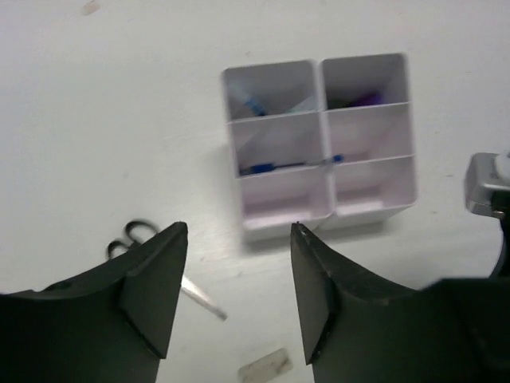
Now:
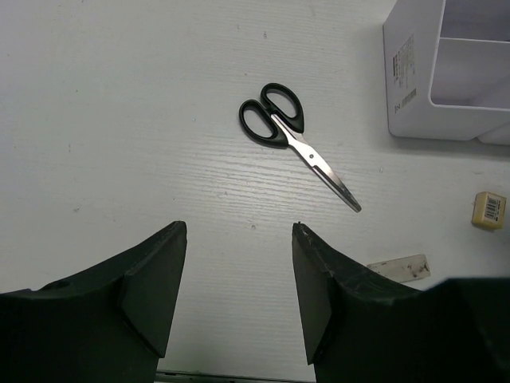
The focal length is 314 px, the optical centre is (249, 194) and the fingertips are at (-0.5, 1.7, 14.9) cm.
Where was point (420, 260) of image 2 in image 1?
[281, 355]
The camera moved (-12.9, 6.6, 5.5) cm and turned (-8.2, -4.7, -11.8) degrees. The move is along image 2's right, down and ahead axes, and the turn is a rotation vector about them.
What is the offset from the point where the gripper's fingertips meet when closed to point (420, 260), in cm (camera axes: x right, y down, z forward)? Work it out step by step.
Same point in image 1: (281, 355)
Lens distortion: small
Without the rotation = (281, 355) rotated by (8.2, 4.7, 11.8) degrees = (277, 308)
Disparity in x = 277 - 420 = -143 px
Pixels from centre = 277 - 249 = 28 px
Depth = (focal length * move right - pixels from centre * move ahead) / disparity = (314 * (-12.9) - 28 * 5.5) / (-143) = (-4050.6 - 154) / (-143) = -4204.6 / (-143) = 29.4 cm
Right of the camera ≈ 16.2 cm
Down from the camera ≈ 6.2 cm
From the fingertips = (right, down, depth) - fingertips = (16.2, 6.2, 29.4) - (-0.5, 1.7, 14.9) = (16.7, 4.5, 14.5) cm
Between the fingers? no
